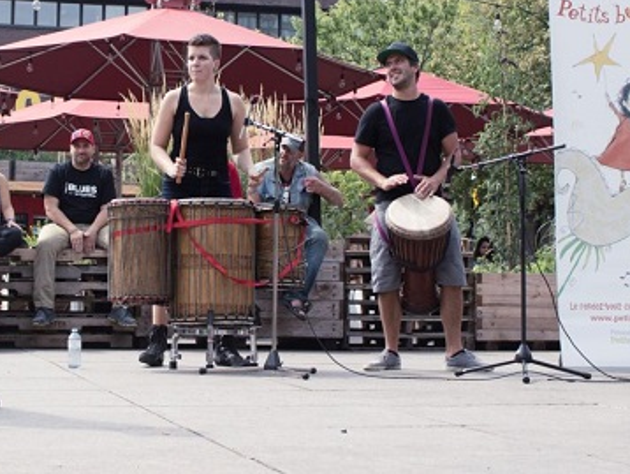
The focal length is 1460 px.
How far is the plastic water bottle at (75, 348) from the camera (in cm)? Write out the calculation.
Opposite edges: (74, 327), (74, 368)
True size ≈ 27.7 cm
Apparent size = 368 − 327 = 41 px
Depth = focal length × true size / apparent size = 1460 × 27.7 / 41 = 986.4 cm
